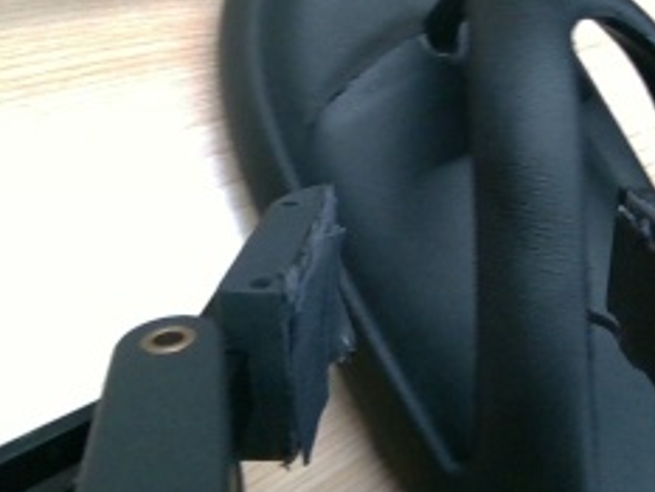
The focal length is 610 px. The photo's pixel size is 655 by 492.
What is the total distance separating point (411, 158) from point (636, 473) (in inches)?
4.21

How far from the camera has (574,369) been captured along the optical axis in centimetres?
11.7

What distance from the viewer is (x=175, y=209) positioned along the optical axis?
166mm

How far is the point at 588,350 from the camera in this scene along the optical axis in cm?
11.9

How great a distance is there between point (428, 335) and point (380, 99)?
0.069m

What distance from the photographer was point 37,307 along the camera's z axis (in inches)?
5.99

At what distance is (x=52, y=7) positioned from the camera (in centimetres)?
17.6

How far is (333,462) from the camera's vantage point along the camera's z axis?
0.506 feet

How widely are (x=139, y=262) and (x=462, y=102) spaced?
0.326ft

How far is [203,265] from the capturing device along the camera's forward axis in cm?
16.3

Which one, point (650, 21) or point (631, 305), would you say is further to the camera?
point (650, 21)

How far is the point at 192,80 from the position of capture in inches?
7.02

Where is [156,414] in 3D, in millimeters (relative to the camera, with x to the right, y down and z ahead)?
(-16, 16, 63)

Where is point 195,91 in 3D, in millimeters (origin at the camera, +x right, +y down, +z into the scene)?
(-36, -44, 177)

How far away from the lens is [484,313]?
12.5cm

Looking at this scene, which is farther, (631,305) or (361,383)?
(361,383)

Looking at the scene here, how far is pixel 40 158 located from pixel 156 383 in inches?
4.53

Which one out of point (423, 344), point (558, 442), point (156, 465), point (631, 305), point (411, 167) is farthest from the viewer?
point (411, 167)

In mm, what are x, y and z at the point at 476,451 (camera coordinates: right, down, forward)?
(32, 43, 127)

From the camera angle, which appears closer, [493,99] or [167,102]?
[493,99]

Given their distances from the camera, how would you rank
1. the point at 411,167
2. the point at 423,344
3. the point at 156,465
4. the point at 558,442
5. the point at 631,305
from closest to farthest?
the point at 156,465, the point at 631,305, the point at 558,442, the point at 423,344, the point at 411,167

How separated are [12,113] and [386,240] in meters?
0.099

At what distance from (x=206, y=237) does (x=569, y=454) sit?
0.102m
